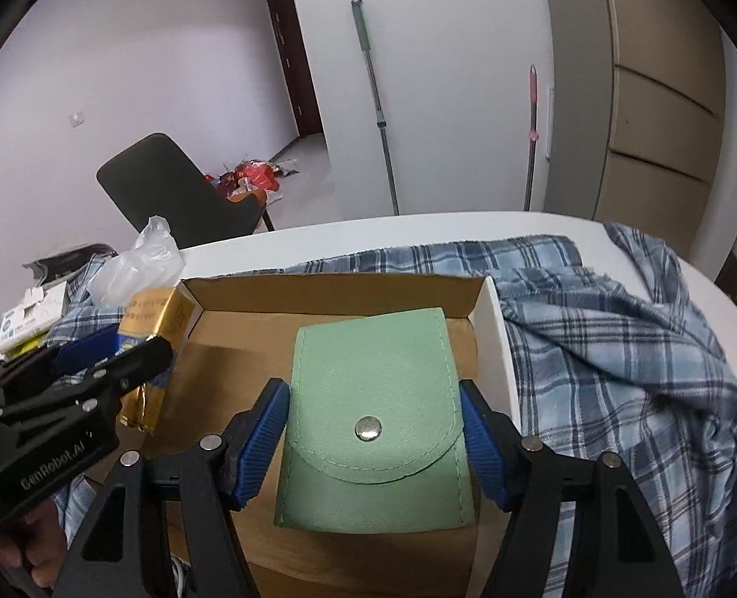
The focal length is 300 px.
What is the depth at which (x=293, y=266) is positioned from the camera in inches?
11.15

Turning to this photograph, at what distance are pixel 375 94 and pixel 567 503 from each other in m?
1.228

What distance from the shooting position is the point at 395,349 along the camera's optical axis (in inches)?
4.84

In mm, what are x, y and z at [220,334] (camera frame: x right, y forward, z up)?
(-121, 222, -28)

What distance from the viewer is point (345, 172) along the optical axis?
123.4cm

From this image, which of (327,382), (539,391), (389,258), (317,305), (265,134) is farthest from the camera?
(265,134)

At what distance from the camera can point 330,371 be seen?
0.400 ft

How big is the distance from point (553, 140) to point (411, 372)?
4.215 feet

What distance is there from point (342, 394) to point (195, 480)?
2.64 inches

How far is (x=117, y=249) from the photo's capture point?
4.230 ft

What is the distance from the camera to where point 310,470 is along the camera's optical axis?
94 mm

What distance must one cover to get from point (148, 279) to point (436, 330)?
1.052ft

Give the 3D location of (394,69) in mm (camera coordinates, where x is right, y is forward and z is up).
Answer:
(96, 880, 865)

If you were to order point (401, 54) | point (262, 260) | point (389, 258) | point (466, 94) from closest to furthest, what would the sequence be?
point (389, 258), point (262, 260), point (401, 54), point (466, 94)

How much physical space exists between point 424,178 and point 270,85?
113.08 inches

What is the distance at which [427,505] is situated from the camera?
0.256 feet

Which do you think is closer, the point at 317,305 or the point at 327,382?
the point at 327,382

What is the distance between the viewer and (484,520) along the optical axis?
4.18 inches

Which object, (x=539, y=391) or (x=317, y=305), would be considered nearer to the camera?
(x=539, y=391)

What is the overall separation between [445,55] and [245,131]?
2371 millimetres

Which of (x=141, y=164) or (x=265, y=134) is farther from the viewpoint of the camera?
(x=265, y=134)

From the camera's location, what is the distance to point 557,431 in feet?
0.449

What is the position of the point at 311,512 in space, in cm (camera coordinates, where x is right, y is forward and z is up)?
(-2.0, 8.3, -7.3)
